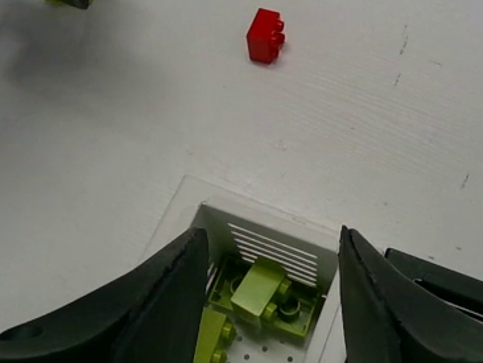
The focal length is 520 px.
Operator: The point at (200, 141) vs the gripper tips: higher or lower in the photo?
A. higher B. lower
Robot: A.
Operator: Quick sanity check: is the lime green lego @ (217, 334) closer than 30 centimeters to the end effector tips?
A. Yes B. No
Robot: A.
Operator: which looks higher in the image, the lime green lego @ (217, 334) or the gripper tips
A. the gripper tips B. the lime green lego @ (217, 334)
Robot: A.
